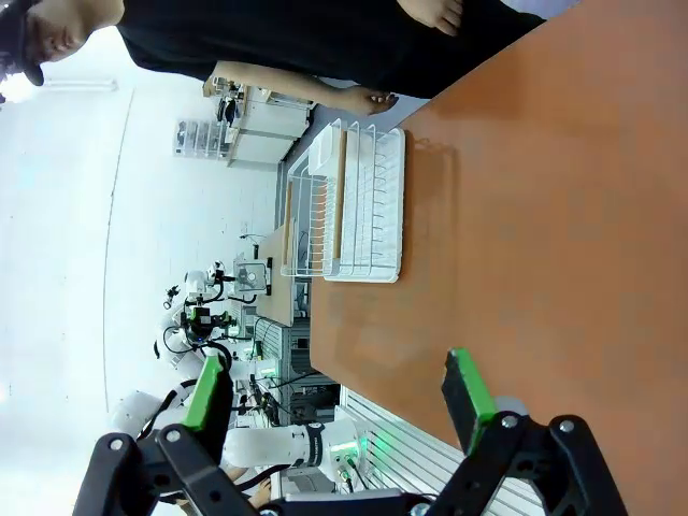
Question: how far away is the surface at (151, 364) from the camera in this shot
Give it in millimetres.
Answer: 2997 millimetres

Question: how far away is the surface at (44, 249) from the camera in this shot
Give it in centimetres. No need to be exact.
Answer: 265 centimetres

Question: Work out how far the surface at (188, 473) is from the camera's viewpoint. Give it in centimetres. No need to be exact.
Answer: 8 centimetres

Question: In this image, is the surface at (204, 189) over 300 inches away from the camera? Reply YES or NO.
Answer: NO

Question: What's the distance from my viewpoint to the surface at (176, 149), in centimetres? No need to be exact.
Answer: 323 centimetres

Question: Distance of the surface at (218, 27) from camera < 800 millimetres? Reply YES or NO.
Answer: YES

